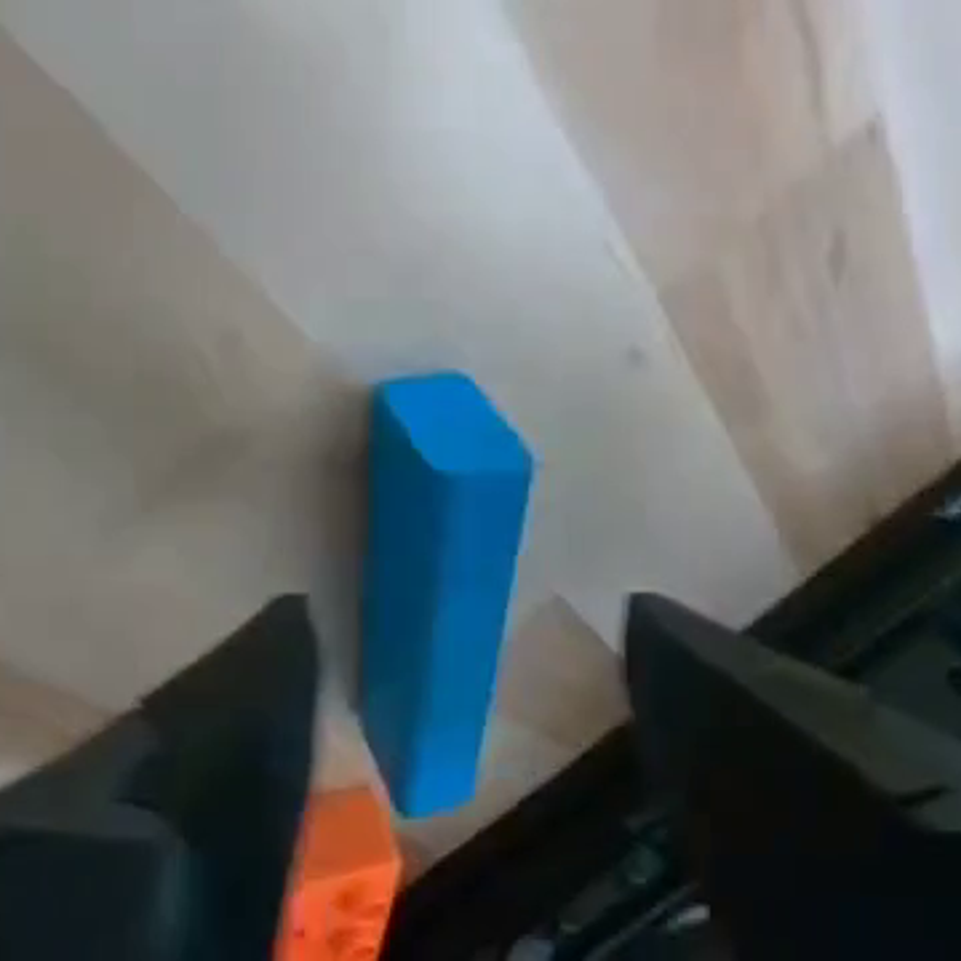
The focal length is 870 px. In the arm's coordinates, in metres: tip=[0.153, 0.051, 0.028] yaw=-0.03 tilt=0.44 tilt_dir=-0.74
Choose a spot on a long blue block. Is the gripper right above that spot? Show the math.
Long blue block: at (444, 588)
Going straight down, the gripper lands at: (460, 586)
Gap right in the image ~ -0.002 m
Gap up in the image ~ 0.000 m
Image right, in the arm's axes = (cos(yaw), sin(yaw)) = (cos(-0.03), sin(-0.03)) = (1.000, -0.030)
Image up, in the arm's axes = (-sin(yaw), cos(yaw)) = (0.030, 1.000)
Move = gap right * image right + gap up * image up = -0.002 * (1.000, -0.030) + 0.000 * (0.030, 1.000) = (-0.002, 0.000) m
New position = tip + move = (0.153, 0.051) + (-0.002, 0.000) = (0.151, 0.051) m
Length of the move = sqrt((-0.002)**2 + 0.000**2) = 0.002 m
Lined up (within 0.02 m)? 0.002 < 0.02, so yes
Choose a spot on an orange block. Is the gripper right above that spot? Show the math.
Orange block: at (335, 895)
Going straight down, the gripper lands at: (460, 586)
Gap right in the image ~ -0.018 m
Gap up in the image ~ -0.086 m
Image right, in the arm's axes = (cos(yaw), sin(yaw)) = (cos(-0.03), sin(-0.03)) = (1.000, -0.030)
Image up, in the arm's axes = (-sin(yaw), cos(yaw)) = (0.030, 1.000)
Move = gap right * image right + gap up * image up = -0.018 * (1.000, -0.030) + (-0.086) * (0.030, 1.000) = (-0.021, -0.085) m
New position = tip + move = (0.153, 0.051) + (-0.021, -0.085) = (0.132, -0.034) m
Length of the move = sqrt((-0.021)**2 + (-0.085)**2) = 0.088 m
Lined up (within 0.02 m)? 0.088 >= 0.02, so no
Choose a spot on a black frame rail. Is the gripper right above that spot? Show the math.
Black frame rail: at (930, 545)
Going straight down, the gripper lands at: (460, 586)
Gap right in the image ~ 0.125 m
Gap up in the image ~ -0.046 m, after correcting for the viewing angle (in raw pixels, the point is above the landing spot)
Image right, in the arm's axes = (cos(yaw), sin(yaw)) = (cos(-0.03), sin(-0.03)) = (1.000, -0.030)
Image up, in the arm's axes = (-sin(yaw), cos(yaw)) = (0.030, 1.000)
Move = gap right * image right + gap up * image up = 0.125 * (1.000, -0.030) + (-0.046) * (0.030, 1.000) = (0.124, -0.050) m
New position = tip + move = (0.153, 0.051) + (0.124, -0.050) = (0.277, 0.001) m
Length of the move = sqrt(0.124**2 + (-0.050)**2) = 0.134 m
Lined up (within 0.02 m)? 0.134 >= 0.02, so no
